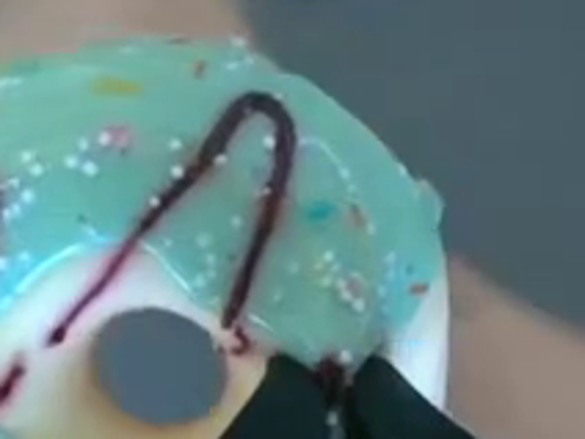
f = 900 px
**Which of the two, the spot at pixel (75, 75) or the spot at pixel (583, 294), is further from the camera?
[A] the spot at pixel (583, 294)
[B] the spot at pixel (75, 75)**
[A]

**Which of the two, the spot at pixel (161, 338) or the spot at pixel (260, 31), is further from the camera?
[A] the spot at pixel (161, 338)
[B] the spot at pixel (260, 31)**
[B]

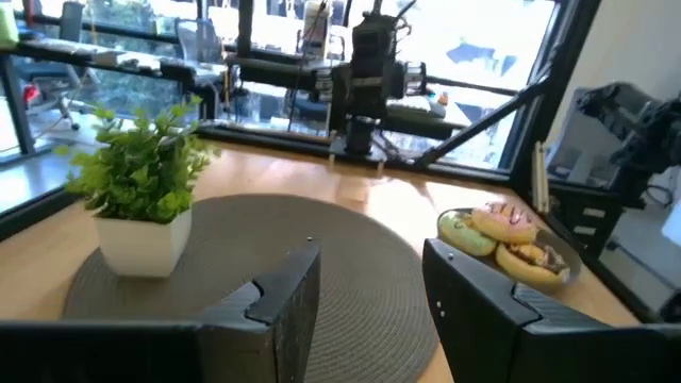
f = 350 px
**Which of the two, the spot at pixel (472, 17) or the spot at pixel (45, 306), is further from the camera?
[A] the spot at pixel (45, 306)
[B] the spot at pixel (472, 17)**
[B]

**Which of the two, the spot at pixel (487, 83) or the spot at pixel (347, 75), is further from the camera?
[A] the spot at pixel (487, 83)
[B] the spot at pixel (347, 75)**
[A]

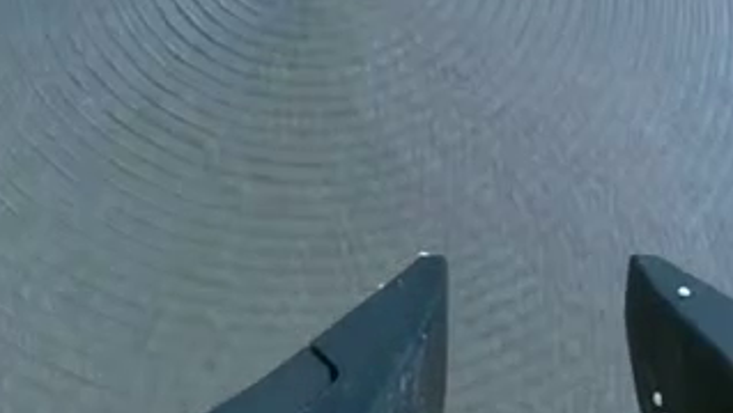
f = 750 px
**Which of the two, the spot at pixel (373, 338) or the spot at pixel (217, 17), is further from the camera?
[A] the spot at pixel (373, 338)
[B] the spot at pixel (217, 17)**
[B]

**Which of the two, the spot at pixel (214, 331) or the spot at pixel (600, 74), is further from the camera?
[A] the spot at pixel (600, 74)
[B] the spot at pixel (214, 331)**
[A]

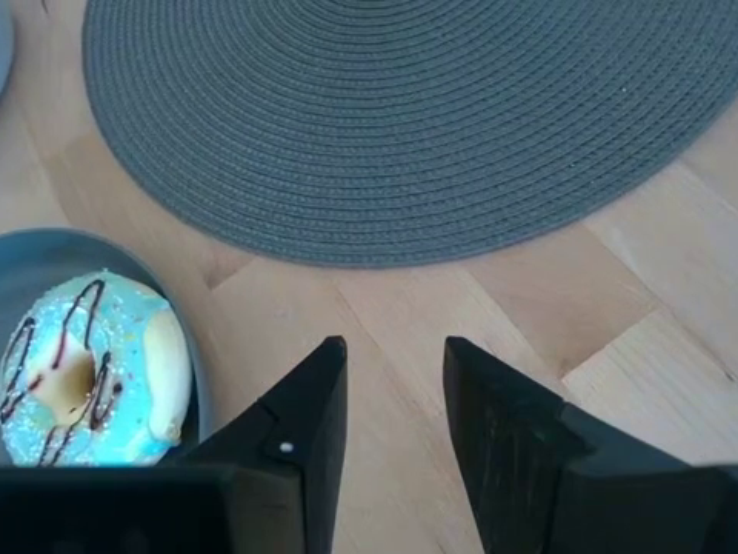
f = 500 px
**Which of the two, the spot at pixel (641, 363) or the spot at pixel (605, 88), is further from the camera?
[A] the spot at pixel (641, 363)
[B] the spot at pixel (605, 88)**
[B]

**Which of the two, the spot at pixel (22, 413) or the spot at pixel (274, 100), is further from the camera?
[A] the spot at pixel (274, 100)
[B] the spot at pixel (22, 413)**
[A]

